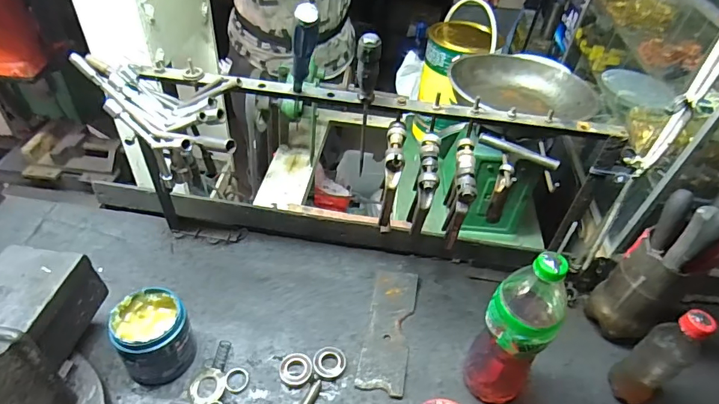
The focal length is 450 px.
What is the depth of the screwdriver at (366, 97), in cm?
55.9
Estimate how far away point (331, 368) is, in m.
0.641
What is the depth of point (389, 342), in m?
0.690
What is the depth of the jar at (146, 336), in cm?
60.7
